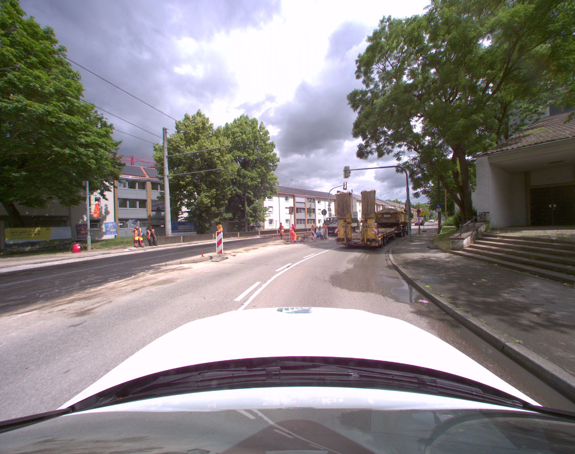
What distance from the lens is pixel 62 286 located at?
222 inches

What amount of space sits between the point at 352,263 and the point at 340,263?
0.48 m

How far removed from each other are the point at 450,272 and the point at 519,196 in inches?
560

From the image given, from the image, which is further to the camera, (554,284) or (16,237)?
(16,237)

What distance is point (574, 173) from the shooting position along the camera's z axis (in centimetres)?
1271

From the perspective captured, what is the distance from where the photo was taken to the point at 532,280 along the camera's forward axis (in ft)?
15.9

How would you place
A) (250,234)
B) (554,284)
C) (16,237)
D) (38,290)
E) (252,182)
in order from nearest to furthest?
(554,284) < (38,290) < (16,237) < (250,234) < (252,182)

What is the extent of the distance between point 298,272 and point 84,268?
315 inches

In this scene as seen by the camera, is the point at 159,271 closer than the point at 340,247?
Yes

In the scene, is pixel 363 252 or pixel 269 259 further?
pixel 363 252

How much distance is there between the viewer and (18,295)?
5.10 metres

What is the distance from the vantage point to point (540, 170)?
13712 millimetres

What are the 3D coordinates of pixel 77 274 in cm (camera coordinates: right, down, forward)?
(-677, 153, 683)

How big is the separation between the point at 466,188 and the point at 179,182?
2721cm

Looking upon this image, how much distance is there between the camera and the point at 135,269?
24.9ft

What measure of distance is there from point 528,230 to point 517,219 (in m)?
6.42

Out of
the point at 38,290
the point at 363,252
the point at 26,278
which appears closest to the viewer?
the point at 38,290

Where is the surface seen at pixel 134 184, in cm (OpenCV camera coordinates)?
(-2097, -545, 2881)

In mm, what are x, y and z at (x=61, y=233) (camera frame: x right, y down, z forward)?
(-18656, 631, 17435)

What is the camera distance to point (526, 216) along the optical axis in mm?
14279

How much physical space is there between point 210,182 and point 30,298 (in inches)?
852

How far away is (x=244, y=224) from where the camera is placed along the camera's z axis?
3133 centimetres

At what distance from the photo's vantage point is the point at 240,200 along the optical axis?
31582 millimetres
